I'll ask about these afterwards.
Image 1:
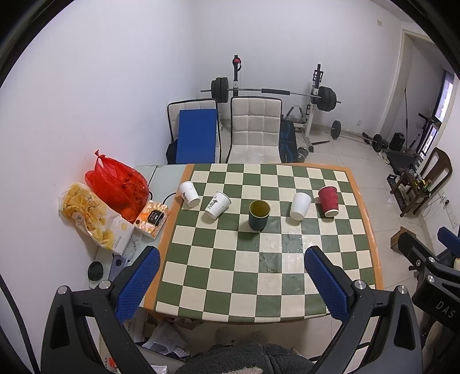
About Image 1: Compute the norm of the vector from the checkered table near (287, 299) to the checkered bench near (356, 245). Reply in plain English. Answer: Straight-line distance, the checkered table near (287, 299) to the checkered bench near (356, 245): 363 mm.
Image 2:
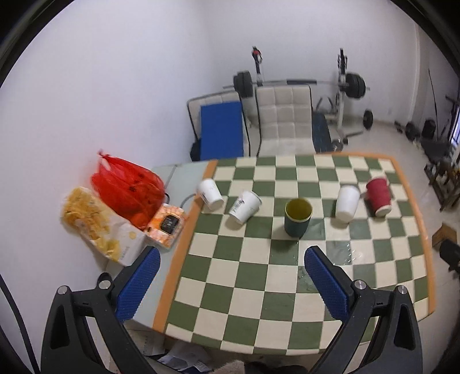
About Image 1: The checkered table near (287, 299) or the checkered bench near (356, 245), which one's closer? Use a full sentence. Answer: The nearer to the camera, of the checkered bench near (356, 245) and the checkered table near (287, 299), is the checkered table.
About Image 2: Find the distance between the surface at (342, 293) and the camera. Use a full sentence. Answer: The distance from the camera to the surface at (342, 293) is 64 mm.
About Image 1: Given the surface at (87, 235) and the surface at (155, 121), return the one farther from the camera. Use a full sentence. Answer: Between the surface at (87, 235) and the surface at (155, 121), the greater distance from the camera belongs to the surface at (155, 121).
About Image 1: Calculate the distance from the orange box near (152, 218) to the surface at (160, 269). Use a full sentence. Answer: The estimated distance from the surface at (160, 269) to the orange box near (152, 218) is 196 mm.
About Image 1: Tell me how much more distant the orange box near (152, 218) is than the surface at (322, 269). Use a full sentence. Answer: Depth-wise, the orange box near (152, 218) exceeds the surface at (322, 269) by 532 mm.
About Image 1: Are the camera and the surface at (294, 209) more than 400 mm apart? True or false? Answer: True
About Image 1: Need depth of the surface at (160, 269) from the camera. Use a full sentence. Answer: Seen from the camera, the surface at (160, 269) lies at a depth of 545 mm.
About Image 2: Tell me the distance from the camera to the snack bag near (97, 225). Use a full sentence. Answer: From the lens, the snack bag near (97, 225) is about 429 mm away.
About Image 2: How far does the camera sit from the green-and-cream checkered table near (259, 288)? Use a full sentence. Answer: Seen from the camera, the green-and-cream checkered table near (259, 288) lies at a depth of 403 mm.
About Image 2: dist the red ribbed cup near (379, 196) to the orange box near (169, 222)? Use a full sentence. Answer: The red ribbed cup near (379, 196) and the orange box near (169, 222) are 676 mm apart.
